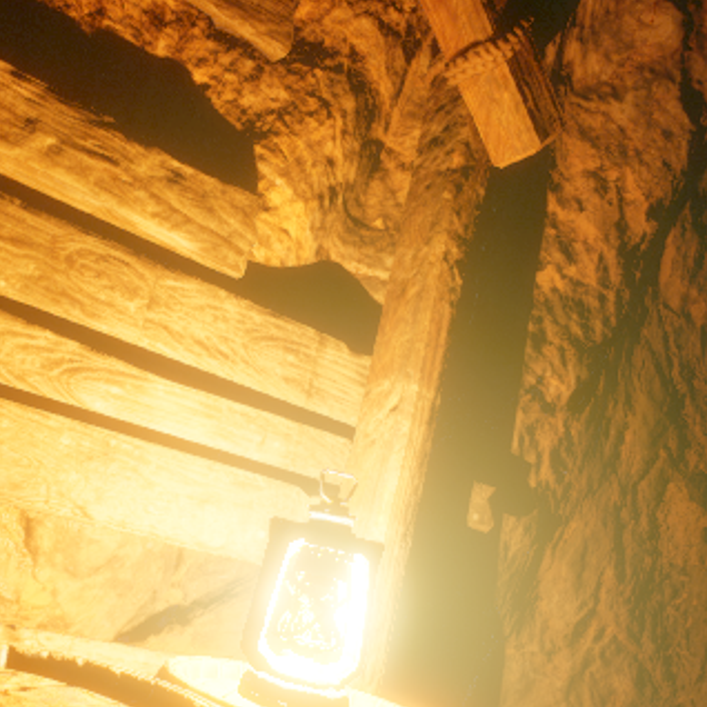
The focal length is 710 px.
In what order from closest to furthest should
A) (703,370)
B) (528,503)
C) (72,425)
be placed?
1. (72,425)
2. (528,503)
3. (703,370)

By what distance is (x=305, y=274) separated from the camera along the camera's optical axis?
2.50 meters

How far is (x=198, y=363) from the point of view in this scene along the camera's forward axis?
6.48 feet

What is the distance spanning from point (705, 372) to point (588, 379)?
1.16 meters

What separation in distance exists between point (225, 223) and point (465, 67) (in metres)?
0.82

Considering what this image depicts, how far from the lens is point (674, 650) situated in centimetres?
399

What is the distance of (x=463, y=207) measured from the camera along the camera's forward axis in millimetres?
2300

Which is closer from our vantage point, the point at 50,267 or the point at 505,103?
the point at 50,267

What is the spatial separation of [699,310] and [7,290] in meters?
3.60

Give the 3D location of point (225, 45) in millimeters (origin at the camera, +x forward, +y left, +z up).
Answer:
(2315, 418, 955)

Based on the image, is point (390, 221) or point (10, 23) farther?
point (390, 221)

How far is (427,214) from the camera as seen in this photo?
2289mm

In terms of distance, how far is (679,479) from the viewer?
4029 mm

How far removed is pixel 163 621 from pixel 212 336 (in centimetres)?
115

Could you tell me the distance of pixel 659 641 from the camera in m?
3.93

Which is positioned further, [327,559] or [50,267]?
[50,267]

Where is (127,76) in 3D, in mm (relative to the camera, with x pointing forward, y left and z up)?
(2115, 677, 813)

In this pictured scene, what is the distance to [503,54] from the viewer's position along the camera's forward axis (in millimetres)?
2206

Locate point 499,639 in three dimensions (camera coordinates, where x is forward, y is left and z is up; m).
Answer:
(3.36, -0.65, -1.33)

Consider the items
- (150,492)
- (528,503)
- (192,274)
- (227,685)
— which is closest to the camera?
(227,685)

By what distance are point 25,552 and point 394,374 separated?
1225mm

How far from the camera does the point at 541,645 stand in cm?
359

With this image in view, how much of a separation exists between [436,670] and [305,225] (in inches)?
75.2
